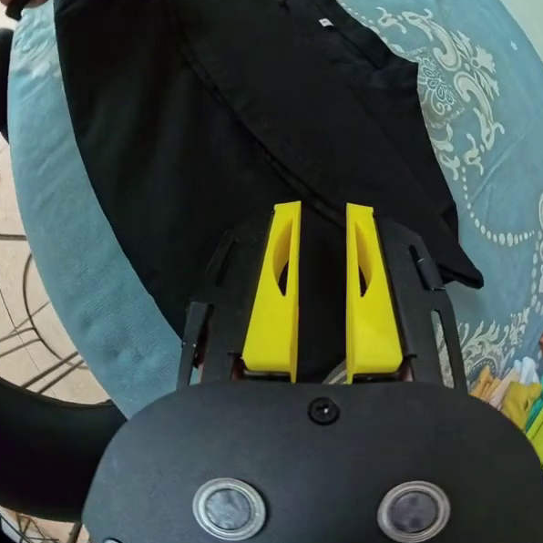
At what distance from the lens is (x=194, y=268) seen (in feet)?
0.804

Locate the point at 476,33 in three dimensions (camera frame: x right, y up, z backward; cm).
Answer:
(40.2, 46.9, -24.4)

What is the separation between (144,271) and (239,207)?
11.2 cm

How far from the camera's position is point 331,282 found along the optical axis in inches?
10.00

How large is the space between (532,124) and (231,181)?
1.997 ft

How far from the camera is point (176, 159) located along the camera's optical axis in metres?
0.233

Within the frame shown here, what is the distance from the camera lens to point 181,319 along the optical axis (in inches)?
9.78

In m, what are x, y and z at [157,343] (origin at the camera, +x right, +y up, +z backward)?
(-0.116, -0.074, -0.249)

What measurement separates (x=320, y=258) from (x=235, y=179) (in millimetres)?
115

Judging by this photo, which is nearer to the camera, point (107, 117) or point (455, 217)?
point (107, 117)

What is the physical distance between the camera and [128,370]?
9.67 inches

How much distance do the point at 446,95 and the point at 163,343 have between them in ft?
1.647

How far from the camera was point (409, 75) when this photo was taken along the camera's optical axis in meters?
0.224

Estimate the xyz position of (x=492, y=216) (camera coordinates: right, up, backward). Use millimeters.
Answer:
(336, 69, -288)

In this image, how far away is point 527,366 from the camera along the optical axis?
284 mm

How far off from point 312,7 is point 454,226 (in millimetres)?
365

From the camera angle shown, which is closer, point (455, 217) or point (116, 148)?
point (116, 148)

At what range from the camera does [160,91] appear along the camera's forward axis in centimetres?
22.2

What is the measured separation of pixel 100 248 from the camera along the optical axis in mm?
236

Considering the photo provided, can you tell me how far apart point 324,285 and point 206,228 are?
0.128 meters
